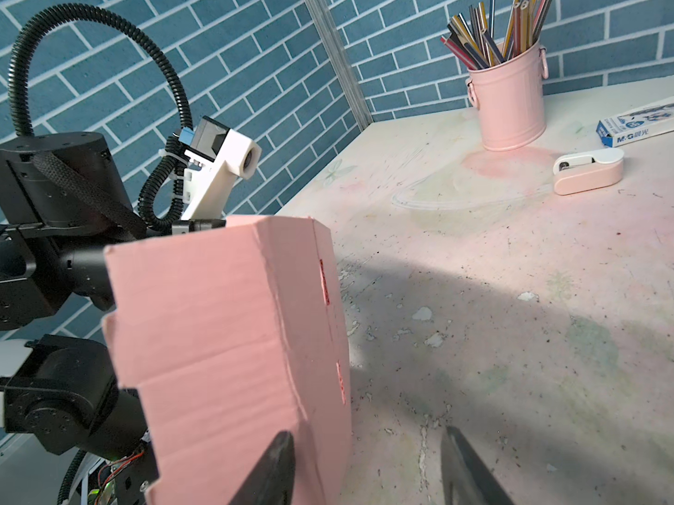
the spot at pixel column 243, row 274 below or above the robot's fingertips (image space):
Above
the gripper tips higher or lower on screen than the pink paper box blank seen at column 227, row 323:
Lower
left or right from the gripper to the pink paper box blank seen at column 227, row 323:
Left
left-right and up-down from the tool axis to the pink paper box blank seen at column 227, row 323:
0.04m to the left, 0.03m up
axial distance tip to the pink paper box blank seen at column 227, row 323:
0.01m
